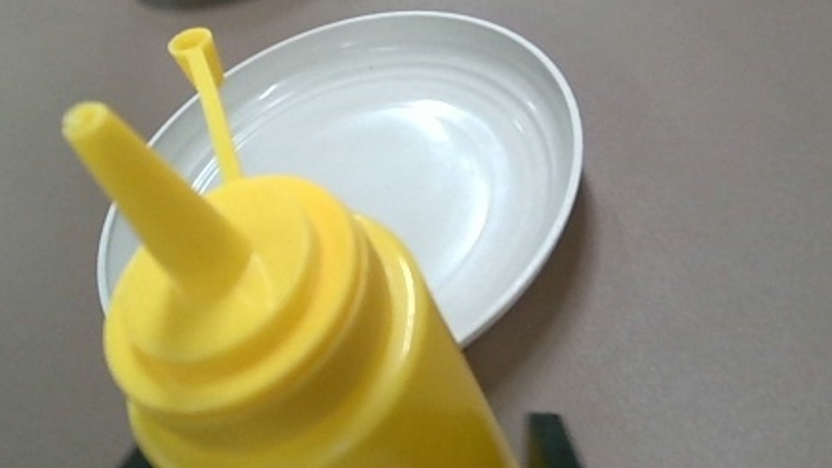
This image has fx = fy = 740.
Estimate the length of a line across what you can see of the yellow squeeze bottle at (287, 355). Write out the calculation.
True size ≈ 4.4 cm
Edge pixels: (136, 434), (425, 285)
Apparent size = sqrt((425 - 136)^2 + (434 - 285)^2) = 325 px
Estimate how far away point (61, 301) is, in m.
0.325
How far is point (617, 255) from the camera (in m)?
0.262
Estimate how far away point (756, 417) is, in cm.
21.3
